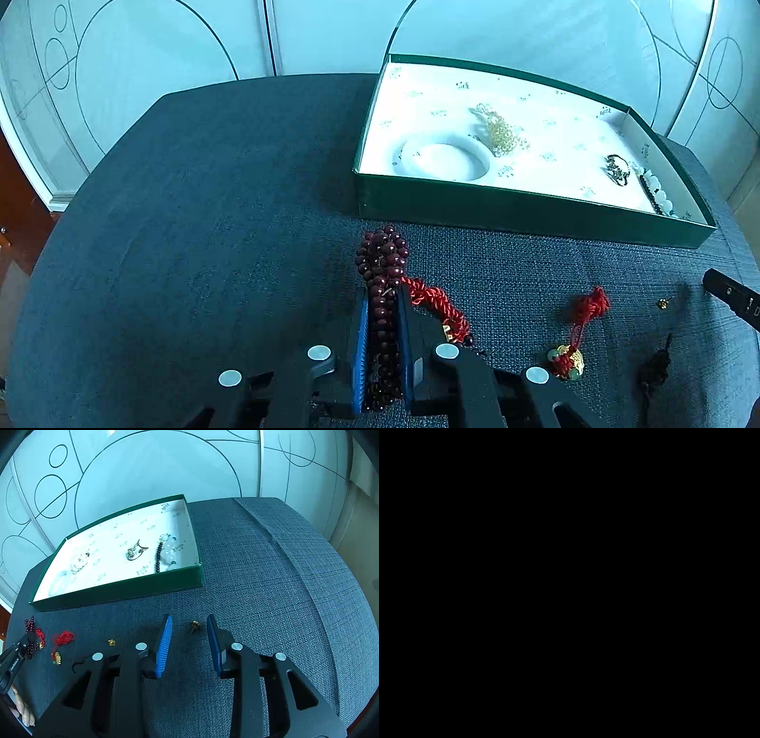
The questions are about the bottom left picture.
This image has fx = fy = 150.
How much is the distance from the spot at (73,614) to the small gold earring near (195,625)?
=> 17.8 cm
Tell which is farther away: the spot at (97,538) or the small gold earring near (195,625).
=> The spot at (97,538)
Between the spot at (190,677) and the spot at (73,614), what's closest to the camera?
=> The spot at (190,677)
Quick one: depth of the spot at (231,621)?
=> 13.2 cm
